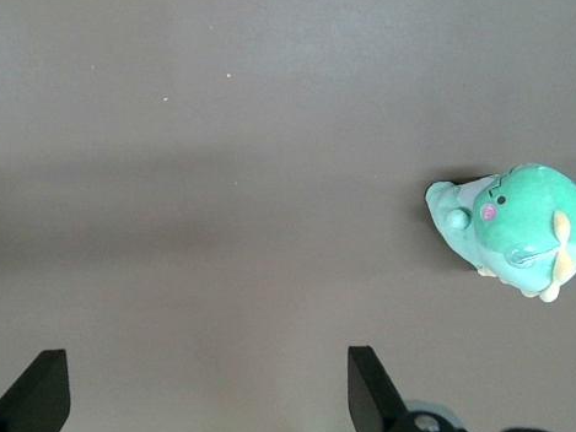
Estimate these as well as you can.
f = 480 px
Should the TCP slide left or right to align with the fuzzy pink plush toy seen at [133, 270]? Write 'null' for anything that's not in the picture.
null
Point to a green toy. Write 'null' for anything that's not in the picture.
[513, 227]
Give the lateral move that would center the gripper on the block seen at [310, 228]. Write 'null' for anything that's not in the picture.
null
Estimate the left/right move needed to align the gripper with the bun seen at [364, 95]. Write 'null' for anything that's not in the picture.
null
